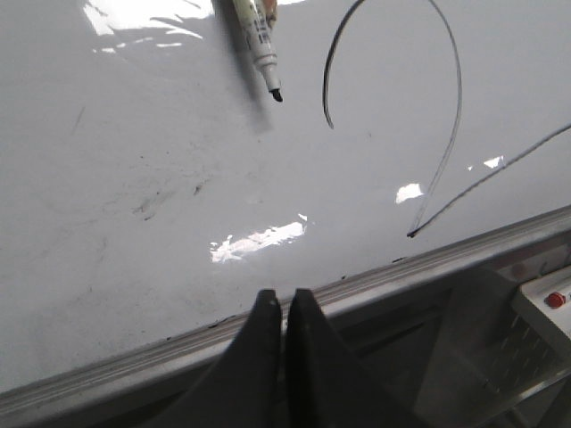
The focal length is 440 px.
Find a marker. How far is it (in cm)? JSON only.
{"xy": [256, 39], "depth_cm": 24.8}
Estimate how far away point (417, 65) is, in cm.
30.9
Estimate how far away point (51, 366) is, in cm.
20.8
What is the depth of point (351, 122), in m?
0.284
